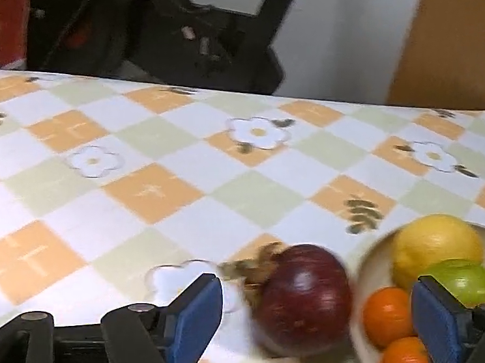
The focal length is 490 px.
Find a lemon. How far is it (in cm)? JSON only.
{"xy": [430, 239], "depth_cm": 29.3}
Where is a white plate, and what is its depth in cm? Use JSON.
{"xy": [373, 271], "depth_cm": 30.7}
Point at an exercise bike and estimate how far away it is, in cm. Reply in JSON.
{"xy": [90, 22], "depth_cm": 108.5}
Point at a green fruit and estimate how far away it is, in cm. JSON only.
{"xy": [463, 277], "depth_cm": 24.2}
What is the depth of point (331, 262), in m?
0.251
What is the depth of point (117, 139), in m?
0.388
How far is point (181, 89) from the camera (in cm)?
49.3
